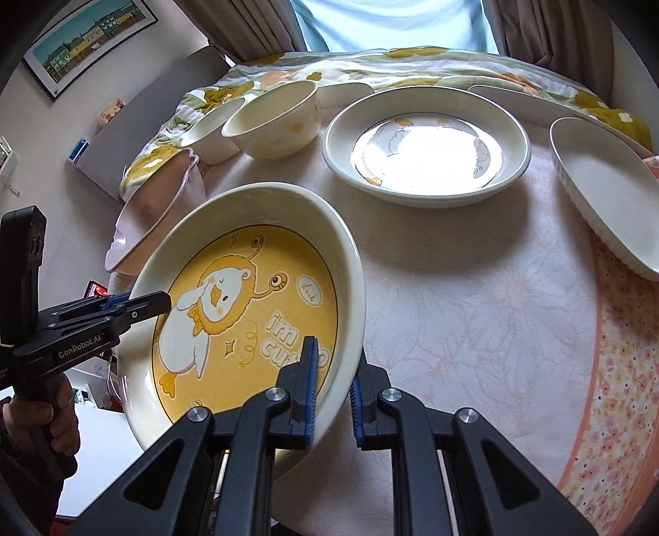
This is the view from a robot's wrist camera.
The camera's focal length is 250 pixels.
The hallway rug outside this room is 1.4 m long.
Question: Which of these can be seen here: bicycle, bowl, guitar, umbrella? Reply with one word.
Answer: Bowl

Question: Order the spot at pixel x=167, y=328 and the spot at x=473, y=329 by distance to the camera: which is closest?
Answer: spot at x=473, y=329

Question: I'd like the distance from the camera to the yellow duck plate at x=247, y=313. Give it in cm. Round it. Digits only.
Answer: 15

Question: Out of the spot at pixel x=340, y=153 and the spot at pixel x=220, y=395, which one is the farther away?
Answer: spot at pixel x=340, y=153

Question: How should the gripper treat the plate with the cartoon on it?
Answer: Hold it gently but securely by the rim and set it down slowly so it doesn't slip or chip.

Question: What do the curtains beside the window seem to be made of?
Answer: They seem to be made of fabric.

Question: How far do you reckon the yellow duck plate at x=247, y=313 is from the spot at pixel x=158, y=385 in cm? Round it. Digits only.
Answer: 10

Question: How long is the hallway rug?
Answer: The hallway rug is 1.4 m long.

